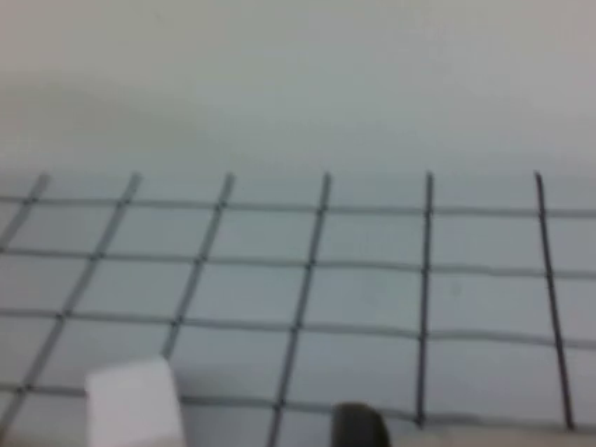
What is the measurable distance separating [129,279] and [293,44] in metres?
0.133

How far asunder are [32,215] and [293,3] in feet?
0.542

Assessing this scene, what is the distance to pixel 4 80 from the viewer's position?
1.403 feet

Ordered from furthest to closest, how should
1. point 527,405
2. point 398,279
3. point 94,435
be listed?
point 398,279 > point 527,405 > point 94,435

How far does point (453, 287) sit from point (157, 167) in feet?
0.573

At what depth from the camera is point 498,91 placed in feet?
1.314

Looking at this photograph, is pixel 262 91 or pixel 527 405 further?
pixel 262 91

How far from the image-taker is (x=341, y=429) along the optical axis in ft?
0.351

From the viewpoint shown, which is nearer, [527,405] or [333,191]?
[527,405]

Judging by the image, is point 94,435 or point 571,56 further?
point 571,56

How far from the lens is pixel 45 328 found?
35.3 centimetres

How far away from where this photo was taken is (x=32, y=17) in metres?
0.406

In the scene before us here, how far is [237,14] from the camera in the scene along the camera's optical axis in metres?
0.393

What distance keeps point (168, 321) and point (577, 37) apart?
216 millimetres

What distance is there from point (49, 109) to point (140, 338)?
153mm

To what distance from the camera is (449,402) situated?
1.003ft

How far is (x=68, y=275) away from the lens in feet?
1.248

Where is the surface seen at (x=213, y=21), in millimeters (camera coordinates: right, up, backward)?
(-39, 94, -397)

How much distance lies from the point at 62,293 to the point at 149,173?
100 mm

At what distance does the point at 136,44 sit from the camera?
1.336 ft

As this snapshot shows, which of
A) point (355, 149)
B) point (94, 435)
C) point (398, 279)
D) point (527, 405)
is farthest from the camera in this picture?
point (355, 149)

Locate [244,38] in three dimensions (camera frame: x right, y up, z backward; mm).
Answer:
(-25, 87, -399)

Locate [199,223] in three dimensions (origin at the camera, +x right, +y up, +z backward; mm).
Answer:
(-47, 0, -407)
